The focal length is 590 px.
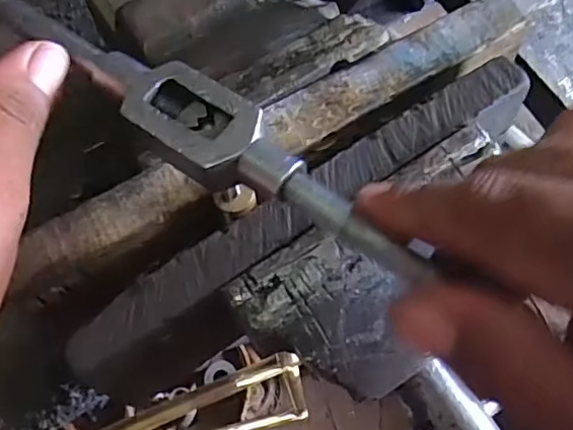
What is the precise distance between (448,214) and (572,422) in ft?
0.174

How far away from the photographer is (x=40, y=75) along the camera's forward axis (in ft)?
0.639

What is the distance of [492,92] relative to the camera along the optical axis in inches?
9.52

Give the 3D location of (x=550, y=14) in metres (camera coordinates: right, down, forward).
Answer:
(0.519, -0.394, 1.155)

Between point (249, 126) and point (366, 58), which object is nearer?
point (249, 126)

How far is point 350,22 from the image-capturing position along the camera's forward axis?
0.871 ft

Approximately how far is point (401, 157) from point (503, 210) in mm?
101

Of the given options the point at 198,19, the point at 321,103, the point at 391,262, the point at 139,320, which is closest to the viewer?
the point at 391,262

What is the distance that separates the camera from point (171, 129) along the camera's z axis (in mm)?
183

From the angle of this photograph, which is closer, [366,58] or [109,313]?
[109,313]

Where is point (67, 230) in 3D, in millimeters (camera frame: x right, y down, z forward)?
(-83, 6, 225)

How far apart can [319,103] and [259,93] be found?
0.084 feet

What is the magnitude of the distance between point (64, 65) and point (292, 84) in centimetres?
9.1

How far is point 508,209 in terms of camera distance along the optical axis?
131 millimetres

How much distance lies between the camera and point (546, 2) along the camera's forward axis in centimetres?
116.6

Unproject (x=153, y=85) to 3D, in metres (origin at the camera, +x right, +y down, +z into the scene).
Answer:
(-0.043, -0.041, 0.191)

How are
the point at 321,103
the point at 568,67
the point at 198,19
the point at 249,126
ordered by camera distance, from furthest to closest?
the point at 568,67 → the point at 198,19 → the point at 321,103 → the point at 249,126

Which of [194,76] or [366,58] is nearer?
[194,76]

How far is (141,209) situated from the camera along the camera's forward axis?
228mm

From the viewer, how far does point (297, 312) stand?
0.693 ft

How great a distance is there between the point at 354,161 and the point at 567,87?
1.004 m

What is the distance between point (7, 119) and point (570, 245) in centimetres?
15.9

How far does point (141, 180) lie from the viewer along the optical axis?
0.766 feet
